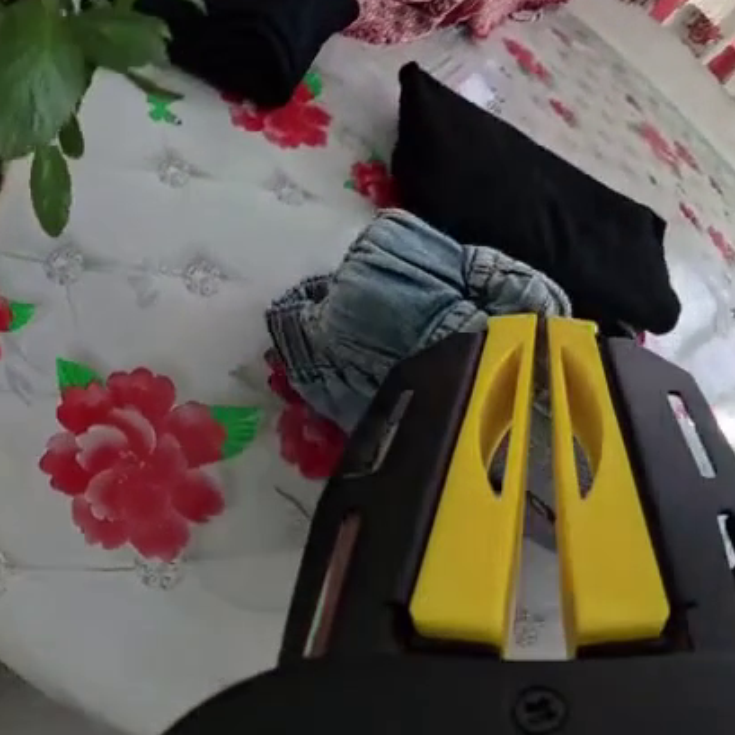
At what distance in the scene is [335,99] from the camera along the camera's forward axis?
58.7cm

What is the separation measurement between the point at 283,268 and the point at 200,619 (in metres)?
0.283

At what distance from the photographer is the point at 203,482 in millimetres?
343

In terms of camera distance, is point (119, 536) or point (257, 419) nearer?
point (119, 536)

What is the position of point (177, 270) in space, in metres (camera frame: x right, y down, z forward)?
(-0.157, -0.073, 0.403)

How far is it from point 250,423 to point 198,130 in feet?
0.973

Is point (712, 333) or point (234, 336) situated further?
point (712, 333)

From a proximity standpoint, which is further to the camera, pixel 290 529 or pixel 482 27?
pixel 482 27

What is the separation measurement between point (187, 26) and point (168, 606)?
51.2cm

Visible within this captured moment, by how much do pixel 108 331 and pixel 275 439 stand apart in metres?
0.145

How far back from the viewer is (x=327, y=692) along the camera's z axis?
56mm

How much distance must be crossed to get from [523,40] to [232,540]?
48.76 inches

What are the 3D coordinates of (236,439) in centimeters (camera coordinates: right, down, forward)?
(-9.5, 5.1, 36.7)

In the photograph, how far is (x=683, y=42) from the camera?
1.206 m

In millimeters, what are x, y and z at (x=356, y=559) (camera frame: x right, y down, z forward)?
(-3, 29, 75)

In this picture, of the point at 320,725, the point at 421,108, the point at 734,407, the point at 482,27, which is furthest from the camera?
the point at 482,27

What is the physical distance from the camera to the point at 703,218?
3.558 ft

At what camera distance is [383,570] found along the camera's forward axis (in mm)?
72

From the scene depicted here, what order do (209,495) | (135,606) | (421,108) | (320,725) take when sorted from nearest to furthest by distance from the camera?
(320,725) < (135,606) < (209,495) < (421,108)

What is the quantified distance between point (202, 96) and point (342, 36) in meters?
0.302

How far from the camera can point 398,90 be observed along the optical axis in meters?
0.660

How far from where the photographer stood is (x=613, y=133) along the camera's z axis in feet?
3.386

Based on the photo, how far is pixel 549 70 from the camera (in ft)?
3.346
